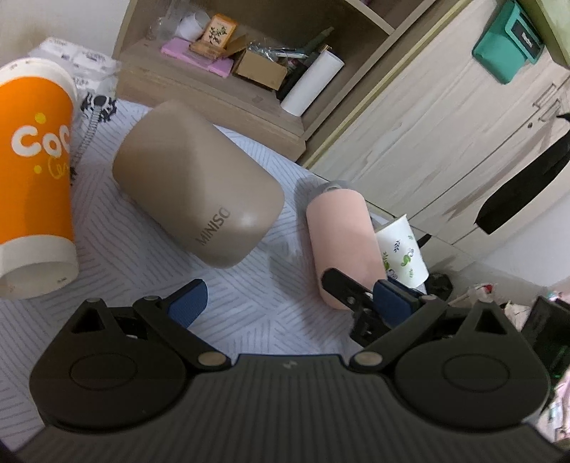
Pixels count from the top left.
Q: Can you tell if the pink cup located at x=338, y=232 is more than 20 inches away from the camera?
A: Nope.
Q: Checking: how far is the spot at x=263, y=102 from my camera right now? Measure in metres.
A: Around 0.562 metres.
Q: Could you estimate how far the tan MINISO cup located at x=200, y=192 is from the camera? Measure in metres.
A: Around 0.141 metres.
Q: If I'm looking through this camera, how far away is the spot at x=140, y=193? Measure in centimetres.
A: Around 14.4 centimetres.
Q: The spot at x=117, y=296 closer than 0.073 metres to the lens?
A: Nope.
